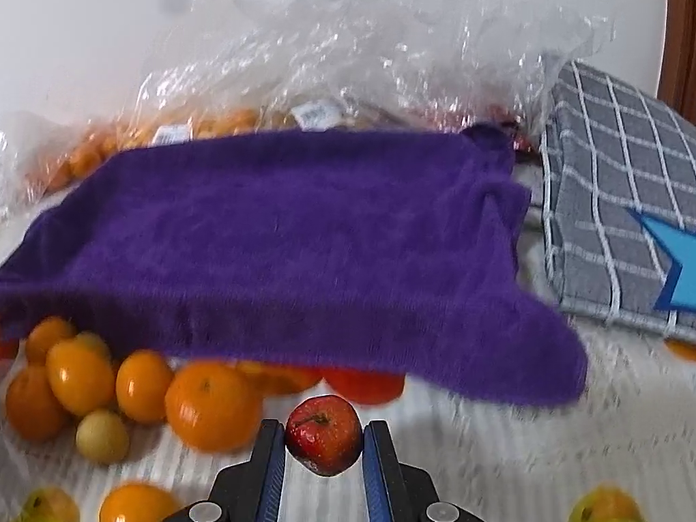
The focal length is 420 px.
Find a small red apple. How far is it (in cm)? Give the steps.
Position in the image: (324, 426)
Opposite edges: (298, 406), (354, 462)
Size in pixels = √((354 - 298)² + (462 - 406)²) = 79 px
Actual size ≈ 2.3 cm
Distance from the camera = focal length × actual size / size in pixels = 420 × 2.3 / 79 = 12.2 cm
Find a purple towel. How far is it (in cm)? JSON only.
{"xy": [366, 251], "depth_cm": 25.5}
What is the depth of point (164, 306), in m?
0.195
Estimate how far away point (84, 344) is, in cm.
17.8
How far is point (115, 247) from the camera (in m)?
0.291
